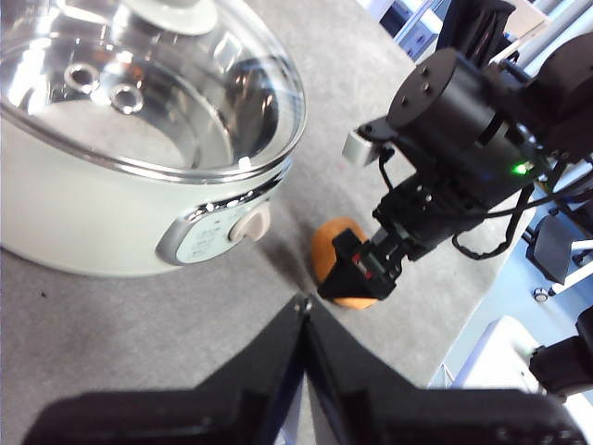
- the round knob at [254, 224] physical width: 3.3 centimetres
